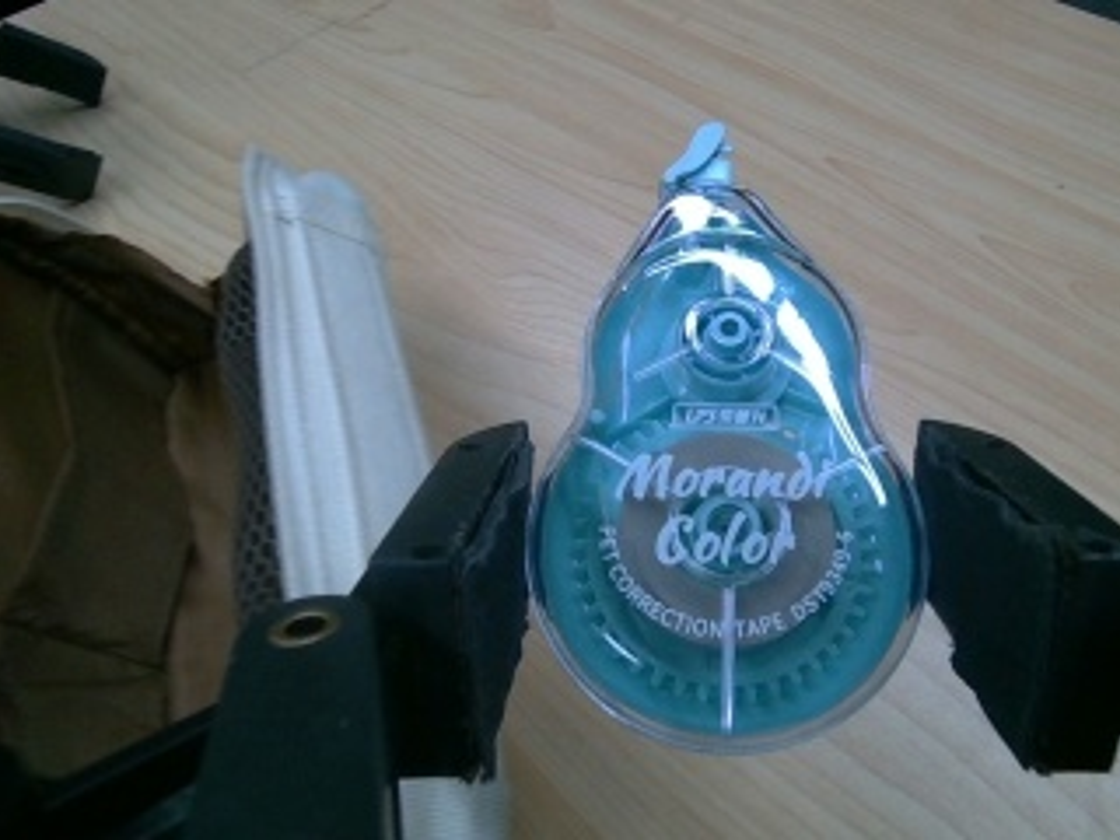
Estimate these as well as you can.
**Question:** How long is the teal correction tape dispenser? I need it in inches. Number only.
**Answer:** 2.3

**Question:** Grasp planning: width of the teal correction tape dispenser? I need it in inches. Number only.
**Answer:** 1.5

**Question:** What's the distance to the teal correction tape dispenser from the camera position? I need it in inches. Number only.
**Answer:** 3.1

